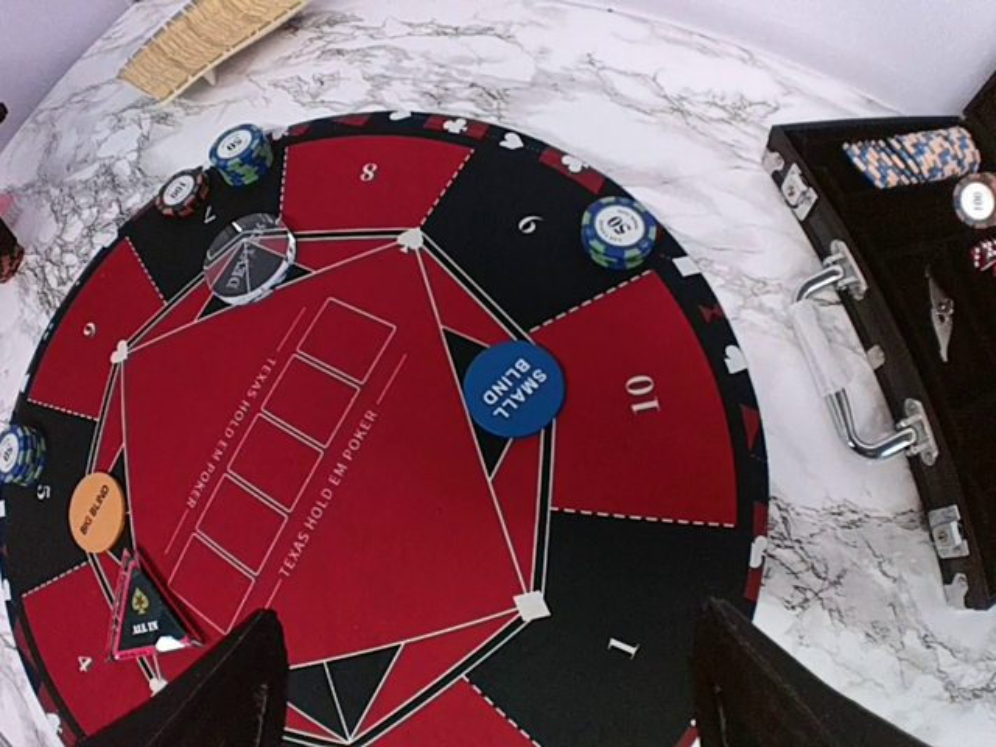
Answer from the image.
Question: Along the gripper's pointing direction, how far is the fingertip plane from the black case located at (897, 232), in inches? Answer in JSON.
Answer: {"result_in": 7.9}

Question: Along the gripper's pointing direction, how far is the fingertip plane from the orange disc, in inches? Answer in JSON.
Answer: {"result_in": 5.4}

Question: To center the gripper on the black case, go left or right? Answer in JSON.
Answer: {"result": "right"}

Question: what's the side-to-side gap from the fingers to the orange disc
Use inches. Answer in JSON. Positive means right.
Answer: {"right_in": -9.0}

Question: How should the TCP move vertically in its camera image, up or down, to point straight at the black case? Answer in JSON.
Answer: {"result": "up"}

